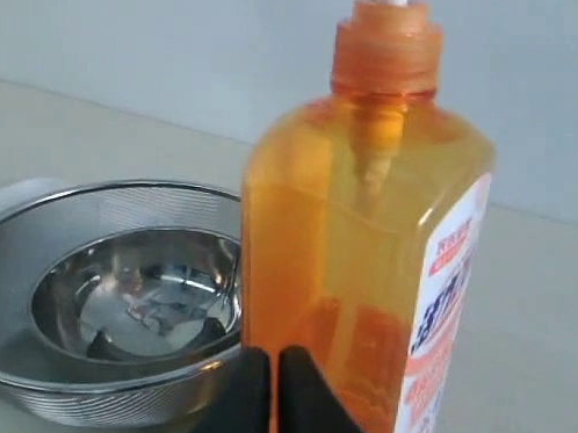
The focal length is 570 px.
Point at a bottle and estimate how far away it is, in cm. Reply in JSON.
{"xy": [368, 246], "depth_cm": 19.4}
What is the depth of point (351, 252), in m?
0.199
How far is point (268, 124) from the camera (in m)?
0.682
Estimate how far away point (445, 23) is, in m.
0.531
